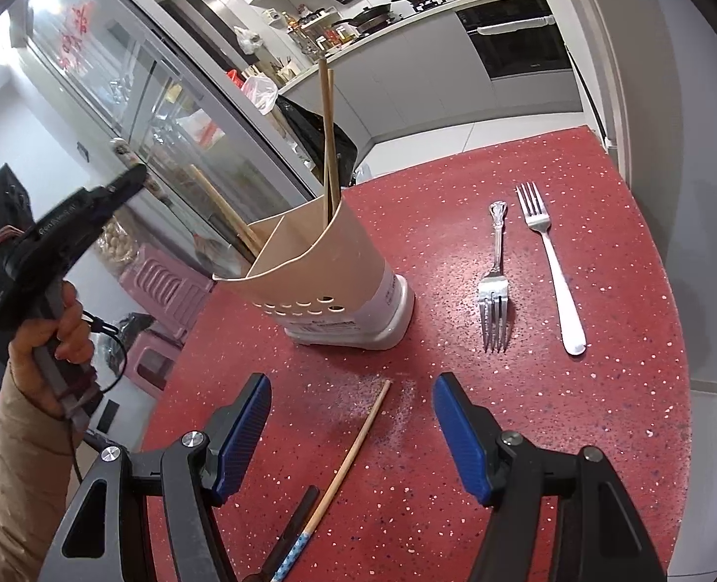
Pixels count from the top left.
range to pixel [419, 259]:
0.333 m
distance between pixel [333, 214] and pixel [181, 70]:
0.568 m
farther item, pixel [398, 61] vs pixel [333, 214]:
pixel [398, 61]
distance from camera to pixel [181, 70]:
0.423 m
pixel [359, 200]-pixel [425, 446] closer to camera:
pixel [425, 446]
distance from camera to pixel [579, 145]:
0.289 m
